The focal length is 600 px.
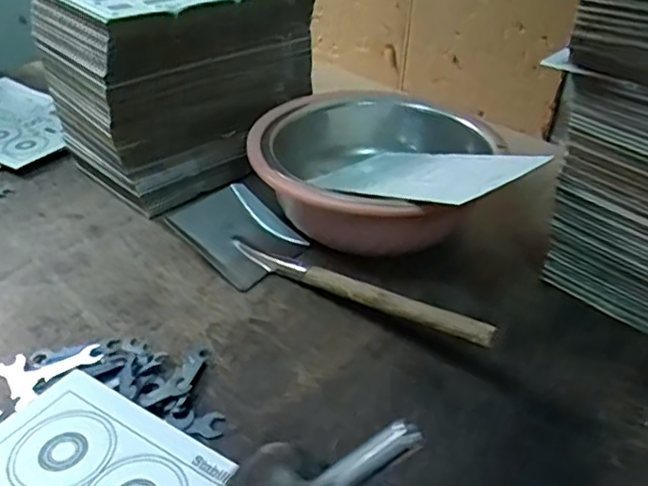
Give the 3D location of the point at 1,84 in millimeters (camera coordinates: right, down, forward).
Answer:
(-714, -352, 1363)

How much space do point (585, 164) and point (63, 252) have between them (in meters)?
0.72

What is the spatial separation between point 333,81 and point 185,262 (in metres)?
0.85

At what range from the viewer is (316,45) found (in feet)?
5.05

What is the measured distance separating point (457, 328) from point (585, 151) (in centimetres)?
28.9

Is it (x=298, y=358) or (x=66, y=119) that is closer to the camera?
(x=298, y=358)

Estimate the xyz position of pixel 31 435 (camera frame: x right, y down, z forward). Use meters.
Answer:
(-0.224, 0.148, 0.472)

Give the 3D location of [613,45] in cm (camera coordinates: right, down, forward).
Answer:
(31.7, -21.6, 64.9)

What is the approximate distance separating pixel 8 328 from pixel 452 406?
54.1 cm

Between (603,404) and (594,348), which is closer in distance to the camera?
(603,404)

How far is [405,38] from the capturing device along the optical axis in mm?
1336

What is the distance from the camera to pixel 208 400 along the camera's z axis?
0.66 metres

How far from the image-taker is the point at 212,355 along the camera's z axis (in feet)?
2.35

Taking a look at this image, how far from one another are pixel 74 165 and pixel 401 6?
2.424 ft

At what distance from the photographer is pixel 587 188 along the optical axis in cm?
75.5

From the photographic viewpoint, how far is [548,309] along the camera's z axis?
2.639 feet

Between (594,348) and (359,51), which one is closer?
(594,348)

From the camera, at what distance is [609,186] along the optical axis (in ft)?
2.40

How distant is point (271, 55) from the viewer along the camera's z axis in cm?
100.0

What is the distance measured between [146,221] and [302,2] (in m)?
0.42

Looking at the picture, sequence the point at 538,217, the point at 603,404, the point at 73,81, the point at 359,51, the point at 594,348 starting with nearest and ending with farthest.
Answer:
the point at 603,404 < the point at 594,348 < the point at 538,217 < the point at 73,81 < the point at 359,51

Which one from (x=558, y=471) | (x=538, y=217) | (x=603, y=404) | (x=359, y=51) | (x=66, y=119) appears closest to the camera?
(x=558, y=471)

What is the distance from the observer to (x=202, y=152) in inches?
38.26
